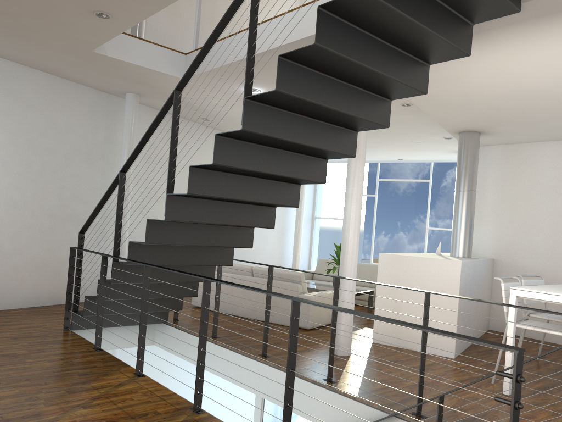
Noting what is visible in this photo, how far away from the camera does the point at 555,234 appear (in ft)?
17.4

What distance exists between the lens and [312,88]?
8.18 feet

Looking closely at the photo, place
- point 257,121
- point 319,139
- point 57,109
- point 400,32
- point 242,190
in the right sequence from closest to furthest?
1. point 400,32
2. point 257,121
3. point 319,139
4. point 242,190
5. point 57,109

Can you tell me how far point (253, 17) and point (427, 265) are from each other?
2.74m

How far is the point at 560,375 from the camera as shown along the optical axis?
3.92 metres

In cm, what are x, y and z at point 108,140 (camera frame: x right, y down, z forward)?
(-201, -97, 567)

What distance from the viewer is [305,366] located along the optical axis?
11.8 ft

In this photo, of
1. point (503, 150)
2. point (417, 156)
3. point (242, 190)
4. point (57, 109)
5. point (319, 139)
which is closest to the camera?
point (319, 139)

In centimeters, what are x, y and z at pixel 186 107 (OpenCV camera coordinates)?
(-118, -144, 605)

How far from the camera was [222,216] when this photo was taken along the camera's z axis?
3351 mm

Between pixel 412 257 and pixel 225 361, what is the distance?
6.22ft

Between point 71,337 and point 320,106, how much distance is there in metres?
2.79

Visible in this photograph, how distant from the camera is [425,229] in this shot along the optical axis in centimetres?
881

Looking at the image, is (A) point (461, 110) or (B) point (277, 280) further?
(B) point (277, 280)

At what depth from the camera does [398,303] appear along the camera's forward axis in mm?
4477

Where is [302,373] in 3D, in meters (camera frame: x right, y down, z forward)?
(0.15, 1.05, 3.42)

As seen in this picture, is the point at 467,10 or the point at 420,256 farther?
the point at 420,256

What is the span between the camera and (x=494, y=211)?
19.1ft

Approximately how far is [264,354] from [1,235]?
2.87 m

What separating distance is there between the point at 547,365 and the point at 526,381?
28.2 inches

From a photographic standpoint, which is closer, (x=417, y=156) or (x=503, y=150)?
(x=503, y=150)

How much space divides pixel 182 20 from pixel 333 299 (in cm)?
492

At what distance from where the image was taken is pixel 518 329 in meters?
5.52
